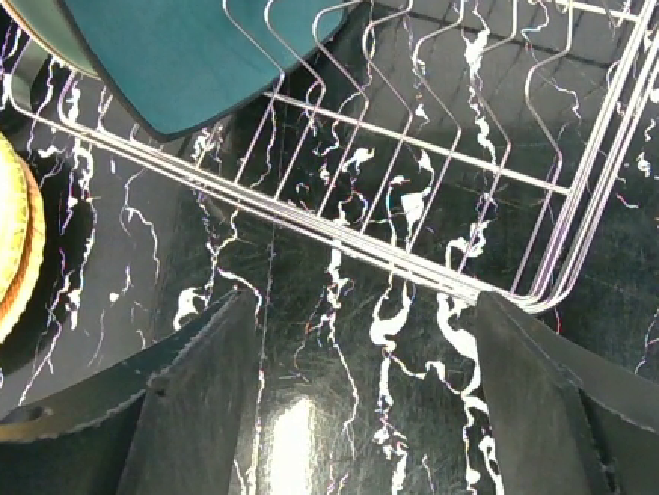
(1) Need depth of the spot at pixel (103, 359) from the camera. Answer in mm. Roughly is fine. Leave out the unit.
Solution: 401
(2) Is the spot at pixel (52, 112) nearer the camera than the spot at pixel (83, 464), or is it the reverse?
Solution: spot at pixel (83, 464)
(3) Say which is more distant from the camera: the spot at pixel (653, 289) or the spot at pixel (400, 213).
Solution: spot at pixel (400, 213)
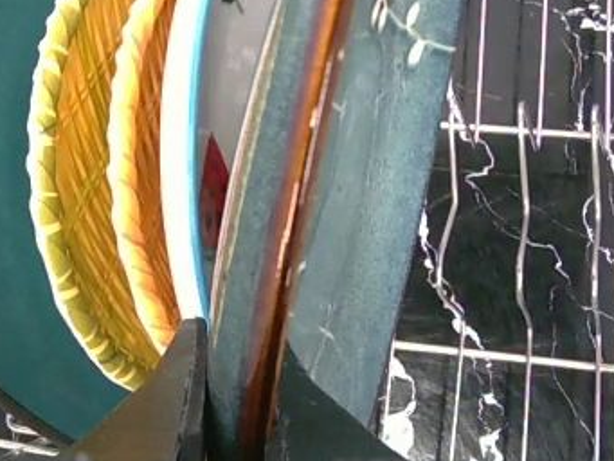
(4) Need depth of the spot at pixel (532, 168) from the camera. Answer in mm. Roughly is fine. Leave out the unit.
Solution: 370
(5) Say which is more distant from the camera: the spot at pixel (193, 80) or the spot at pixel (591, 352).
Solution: spot at pixel (591, 352)
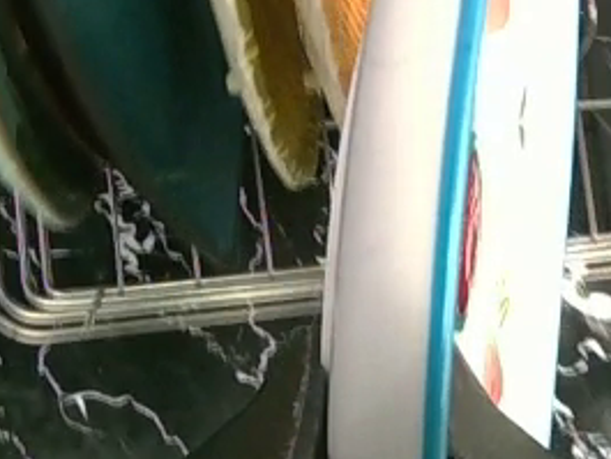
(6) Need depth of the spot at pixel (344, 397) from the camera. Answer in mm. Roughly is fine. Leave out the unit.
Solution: 97
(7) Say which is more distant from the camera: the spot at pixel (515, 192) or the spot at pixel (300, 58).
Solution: spot at pixel (300, 58)
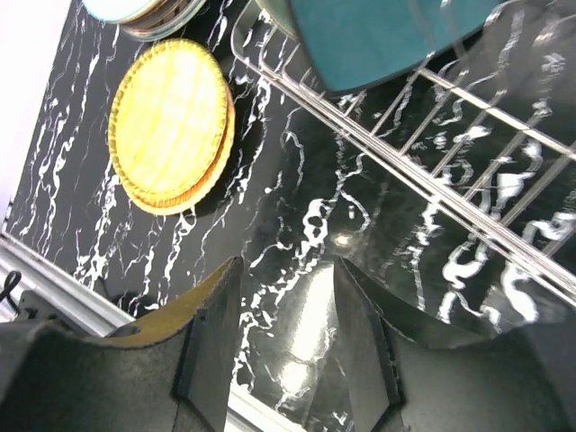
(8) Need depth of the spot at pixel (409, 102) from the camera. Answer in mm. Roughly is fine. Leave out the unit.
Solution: 304
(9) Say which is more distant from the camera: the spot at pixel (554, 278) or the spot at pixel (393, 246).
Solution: spot at pixel (393, 246)
